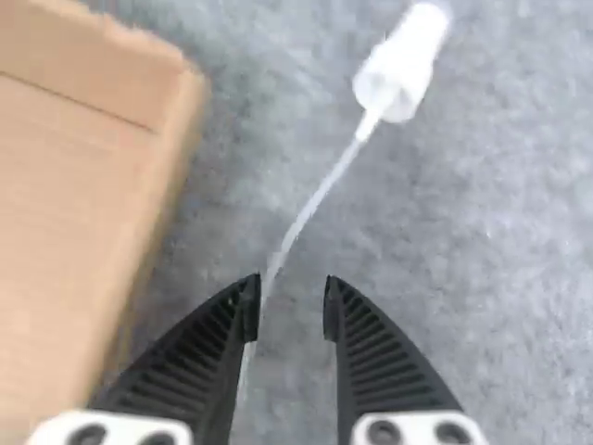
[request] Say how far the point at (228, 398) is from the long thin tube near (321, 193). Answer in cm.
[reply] 7.6 centimetres
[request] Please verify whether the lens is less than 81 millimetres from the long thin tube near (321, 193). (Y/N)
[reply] N
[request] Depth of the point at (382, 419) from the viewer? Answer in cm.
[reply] 7.7 centimetres
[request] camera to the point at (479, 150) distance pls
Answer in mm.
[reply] 165 millimetres
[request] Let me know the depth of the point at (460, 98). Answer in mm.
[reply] 167 millimetres
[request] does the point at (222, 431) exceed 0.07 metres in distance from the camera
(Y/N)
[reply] Y
